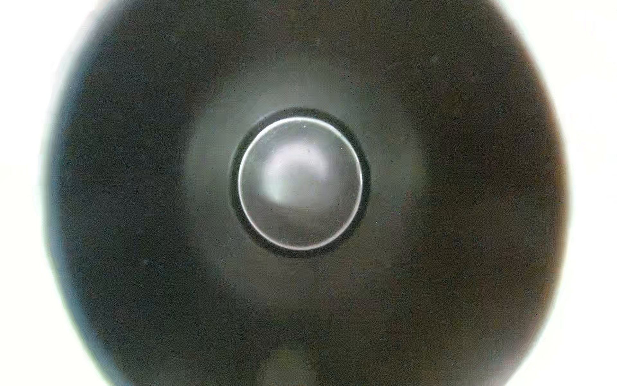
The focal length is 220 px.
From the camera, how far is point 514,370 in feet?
0.145

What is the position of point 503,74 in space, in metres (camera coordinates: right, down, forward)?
(0.051, -0.027, 0.054)

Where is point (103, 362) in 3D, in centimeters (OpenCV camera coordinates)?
(-4.2, 3.4, 4.6)

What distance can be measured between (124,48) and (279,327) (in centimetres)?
9.9

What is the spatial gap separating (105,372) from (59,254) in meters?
0.026

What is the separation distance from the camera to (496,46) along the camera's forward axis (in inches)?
2.10

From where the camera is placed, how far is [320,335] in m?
0.096

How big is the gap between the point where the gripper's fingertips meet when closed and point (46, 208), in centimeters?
8.6

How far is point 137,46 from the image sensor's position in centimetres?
5.5

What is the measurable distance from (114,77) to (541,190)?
4.28 inches

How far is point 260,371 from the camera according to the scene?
0.227ft

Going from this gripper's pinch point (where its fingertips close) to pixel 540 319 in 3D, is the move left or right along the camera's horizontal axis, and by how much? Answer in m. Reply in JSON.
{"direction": "right", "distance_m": 0.052}

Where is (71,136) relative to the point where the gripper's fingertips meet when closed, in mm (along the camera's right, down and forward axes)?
(-54, -63, -43)

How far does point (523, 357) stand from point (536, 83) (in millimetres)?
58

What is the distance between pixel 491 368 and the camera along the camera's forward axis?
0.047 meters

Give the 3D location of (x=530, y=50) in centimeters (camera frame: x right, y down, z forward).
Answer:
(5.5, -3.1, 5.1)

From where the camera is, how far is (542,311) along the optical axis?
0.154 feet

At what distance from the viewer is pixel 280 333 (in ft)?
0.283

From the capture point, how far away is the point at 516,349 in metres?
0.046

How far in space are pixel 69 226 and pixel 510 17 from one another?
4.44 inches

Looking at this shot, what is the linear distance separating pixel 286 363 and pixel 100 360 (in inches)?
1.70
